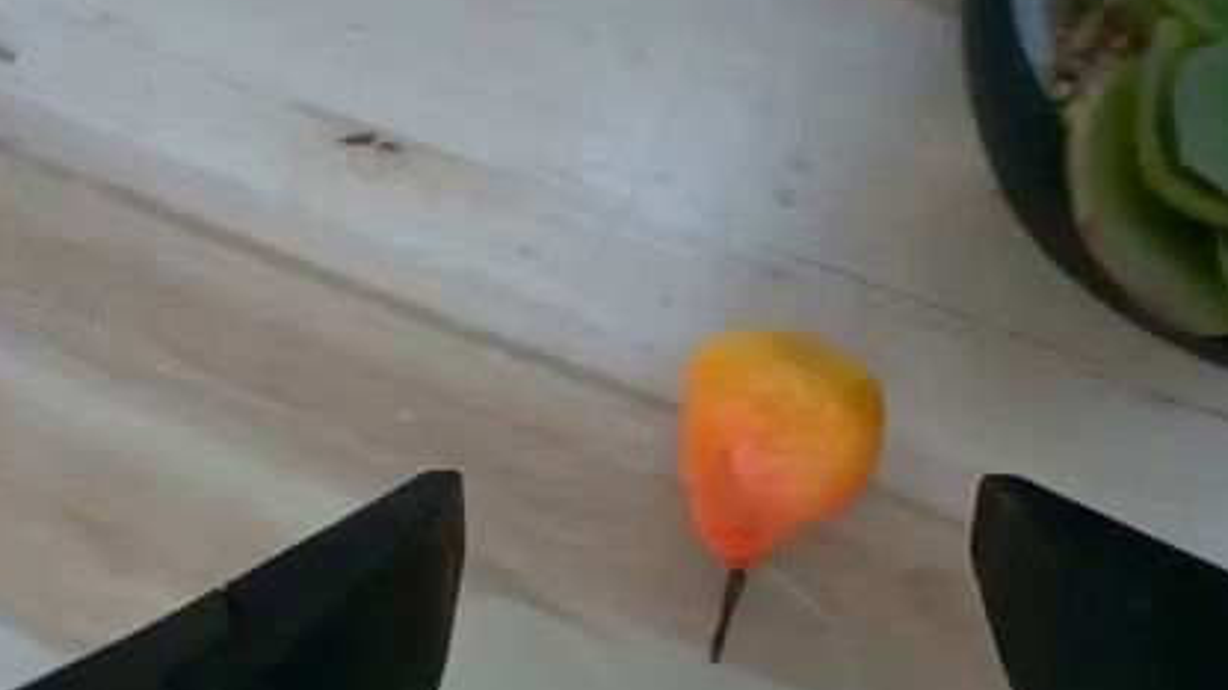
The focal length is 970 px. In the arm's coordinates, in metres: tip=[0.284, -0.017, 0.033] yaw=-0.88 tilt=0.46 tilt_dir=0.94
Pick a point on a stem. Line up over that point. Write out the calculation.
Stem: pixel (729, 605)
Where the gripper would land: (734, 498)
Gap right in the image ≈ -0.001 m
Gap up in the image ≈ -0.019 m
Image right, in the arm's axes = (cos(yaw), sin(yaw)) = (cos(-0.88), sin(-0.88)) = (0.637, -0.771)
Image up, in the arm's axes = (-sin(yaw), cos(yaw)) = (0.771, 0.637)
Move = gap right × image right + gap up × image up = -0.001 × (0.637, -0.771) + (-0.019) × (0.771, 0.637) = (-0.015, -0.011) m
Goal = tip + move = (0.284, -0.017) + (-0.015, -0.011) = (0.269, -0.028) m
Distance to move = √((-0.015)² + (-0.011)²) = 0.019 m
Already lined up (within 0.02 m)? 0.019 < 0.02, so yes
